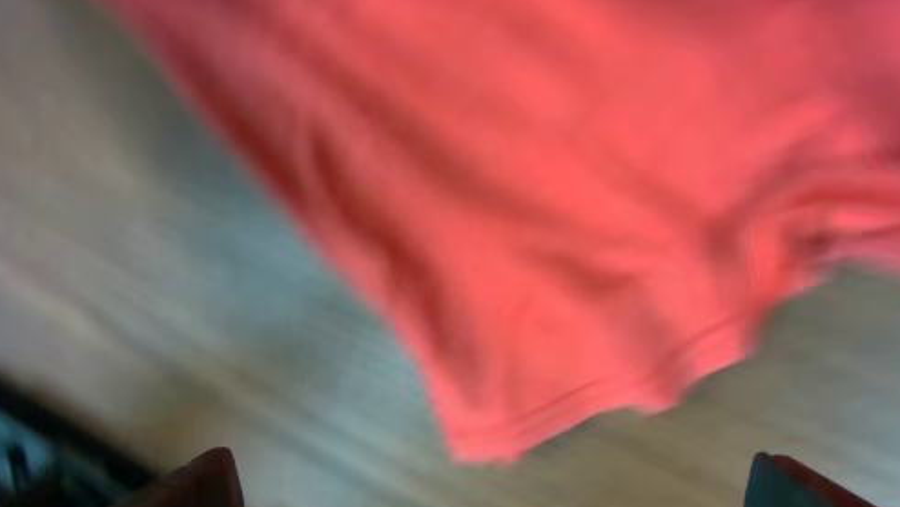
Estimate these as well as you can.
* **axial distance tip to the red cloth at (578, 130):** 15 cm
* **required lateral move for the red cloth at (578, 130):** Right
